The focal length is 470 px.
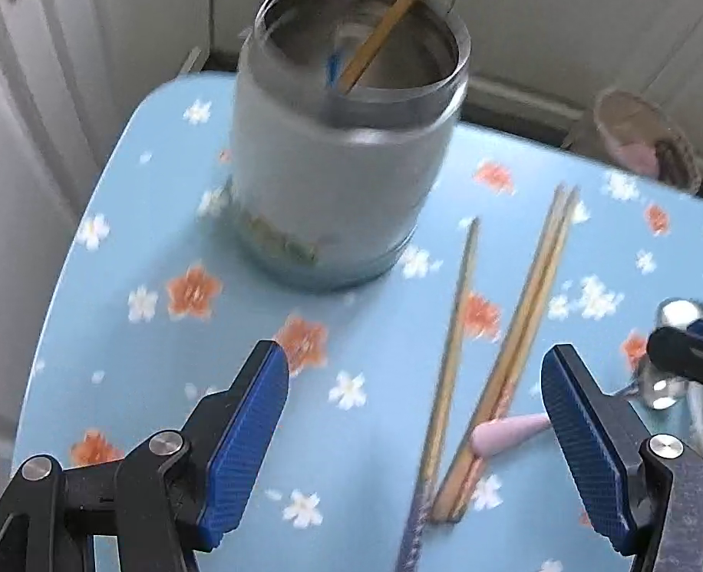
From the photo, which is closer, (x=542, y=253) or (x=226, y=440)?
(x=226, y=440)

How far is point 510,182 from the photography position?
12.01 inches

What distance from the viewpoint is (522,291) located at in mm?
272

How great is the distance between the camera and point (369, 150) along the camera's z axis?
159 millimetres

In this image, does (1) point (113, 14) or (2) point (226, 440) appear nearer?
(2) point (226, 440)

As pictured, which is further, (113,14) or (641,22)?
(641,22)

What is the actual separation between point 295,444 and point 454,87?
0.572 feet

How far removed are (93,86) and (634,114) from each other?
97.7 centimetres

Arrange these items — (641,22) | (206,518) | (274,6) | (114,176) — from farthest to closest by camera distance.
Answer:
1. (641,22)
2. (114,176)
3. (274,6)
4. (206,518)

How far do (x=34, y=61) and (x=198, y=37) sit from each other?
53.0cm

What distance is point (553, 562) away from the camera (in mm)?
209

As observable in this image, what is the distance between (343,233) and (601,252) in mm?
199

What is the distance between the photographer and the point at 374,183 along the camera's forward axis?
0.176 m

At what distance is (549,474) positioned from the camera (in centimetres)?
23.0

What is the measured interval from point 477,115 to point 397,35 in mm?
873

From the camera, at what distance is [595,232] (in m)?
0.302

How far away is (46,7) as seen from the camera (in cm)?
32.4

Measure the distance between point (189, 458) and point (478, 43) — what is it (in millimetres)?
914

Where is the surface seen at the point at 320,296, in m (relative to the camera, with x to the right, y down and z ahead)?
(-0.017, 0.006, 0.252)

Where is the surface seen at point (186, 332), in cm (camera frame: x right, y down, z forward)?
(-8.5, 2.5, 23.3)

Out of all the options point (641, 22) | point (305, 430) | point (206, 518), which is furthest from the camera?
point (641, 22)

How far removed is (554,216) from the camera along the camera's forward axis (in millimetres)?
297

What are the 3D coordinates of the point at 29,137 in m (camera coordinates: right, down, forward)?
(-0.331, -0.136, 0.379)
